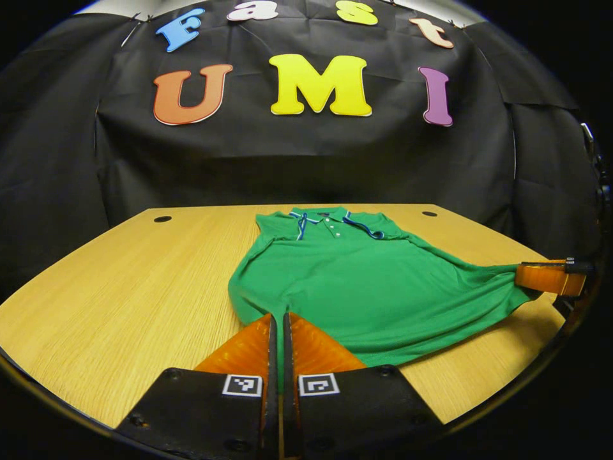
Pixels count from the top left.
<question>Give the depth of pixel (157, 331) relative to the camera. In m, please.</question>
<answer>approx. 0.159 metres</answer>
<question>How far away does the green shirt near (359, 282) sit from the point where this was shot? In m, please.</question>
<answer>approx. 0.269 metres</answer>
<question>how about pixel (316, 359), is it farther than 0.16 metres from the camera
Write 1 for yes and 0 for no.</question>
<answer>0</answer>
